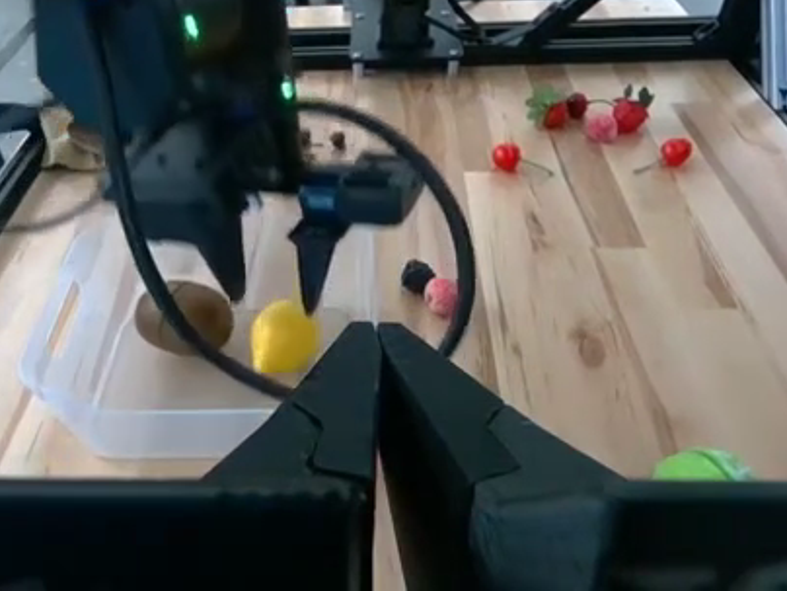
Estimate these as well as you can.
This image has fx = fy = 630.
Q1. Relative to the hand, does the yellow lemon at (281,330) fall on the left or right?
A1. left

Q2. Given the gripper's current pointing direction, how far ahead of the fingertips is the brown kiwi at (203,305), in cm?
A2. 28.5 centimeters

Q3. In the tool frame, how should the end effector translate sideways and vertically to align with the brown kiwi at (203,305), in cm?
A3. 9.4 centimeters to the left, 12.5 centimeters down

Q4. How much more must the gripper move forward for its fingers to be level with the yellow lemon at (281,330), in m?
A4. 0.273 meters

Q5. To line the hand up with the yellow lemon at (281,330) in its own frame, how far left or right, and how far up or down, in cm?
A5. 4.2 centimeters to the left, 13.8 centimeters down

